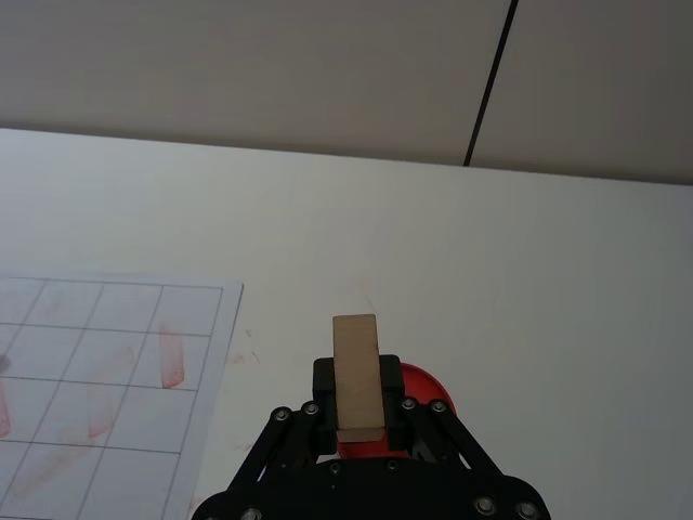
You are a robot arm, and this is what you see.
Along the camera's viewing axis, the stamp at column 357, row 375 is 15.7 cm out.
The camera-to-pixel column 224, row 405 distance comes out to 26.3 cm.
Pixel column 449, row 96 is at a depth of 33.3 cm.
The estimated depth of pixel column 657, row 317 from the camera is 30.1 cm.
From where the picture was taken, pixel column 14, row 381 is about 26.3 cm away.
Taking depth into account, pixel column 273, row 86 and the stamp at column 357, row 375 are 26.6 cm apart.
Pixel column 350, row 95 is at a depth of 34.0 cm.
